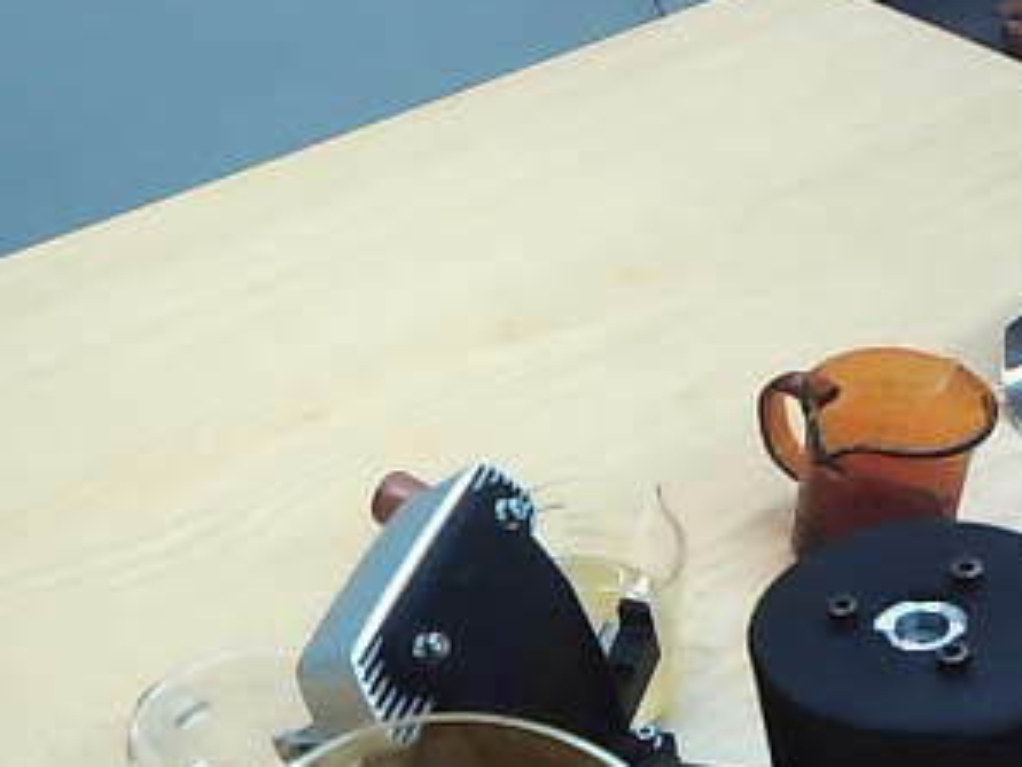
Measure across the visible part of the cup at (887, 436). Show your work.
Physical size ≈ 7.4 cm
Endpoints: (775, 463), (996, 411)
Apparent size = √((996 - 775)² + (463 - 411)²) = 227 px
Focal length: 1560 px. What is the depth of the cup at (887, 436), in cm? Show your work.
Depth = focal length · physical size / apparent size = 1560 · 7.4 / 227 = 50.9 cm
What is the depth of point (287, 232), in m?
0.718
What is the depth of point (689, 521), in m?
0.548
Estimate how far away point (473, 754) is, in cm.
25.2
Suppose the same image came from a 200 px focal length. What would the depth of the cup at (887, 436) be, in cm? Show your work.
Depth = focal length · physical size / apparent size = 200 · 7.4 / 227 = 6.5 cm
